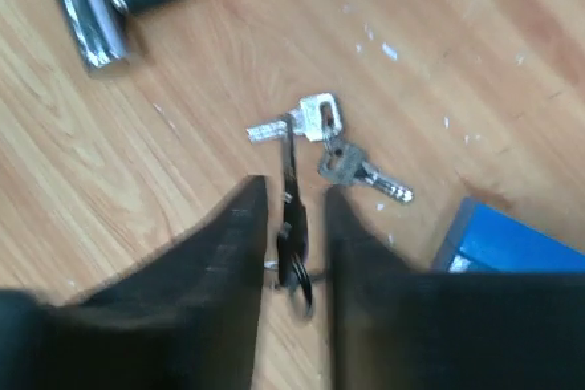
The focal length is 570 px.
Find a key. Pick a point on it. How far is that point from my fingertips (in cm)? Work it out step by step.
Where the fingertips would meet: pixel (293, 190), depth ~ 14.9 cm
Key: pixel (348, 167), depth ~ 23.9 cm
Ahead = object depth - fingertip depth = 23.9 - 14.9 = 9.0 cm
Right of the fingertips ~ 1.9 cm
Down from the fingertips ~ 0.1 cm
Total distance = sqrt(ahead**2 + right**2 + down**2) = sqrt(9.0**2 + 1.9**2 + 0.1**2) = 9.2 cm
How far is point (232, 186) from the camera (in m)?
0.247
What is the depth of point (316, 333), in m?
0.240
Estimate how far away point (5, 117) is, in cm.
25.8
